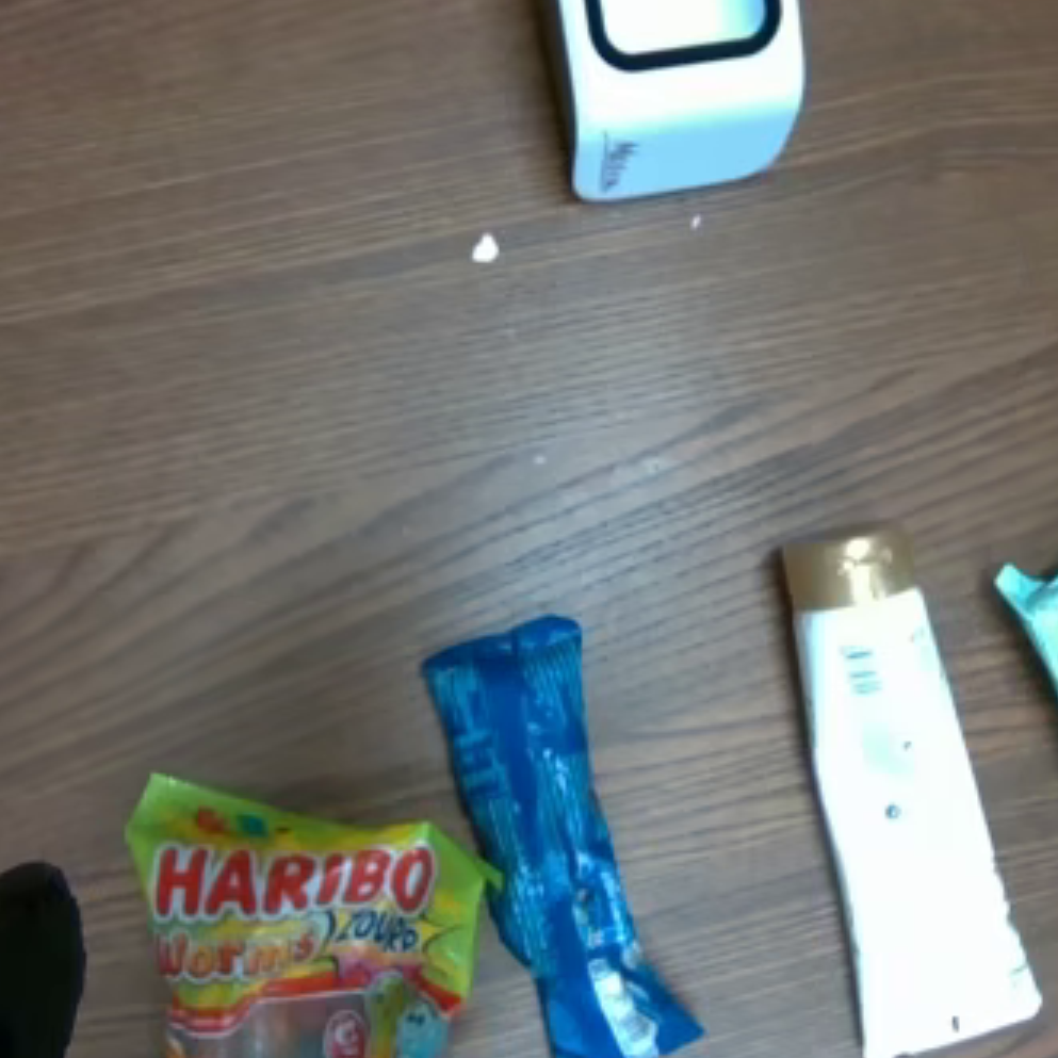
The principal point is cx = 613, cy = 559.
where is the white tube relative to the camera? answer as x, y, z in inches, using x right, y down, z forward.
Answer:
(5.2, 6.6, 16.3)
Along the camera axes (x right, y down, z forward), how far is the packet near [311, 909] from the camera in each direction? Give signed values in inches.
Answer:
(-4.1, 4.8, 14.3)
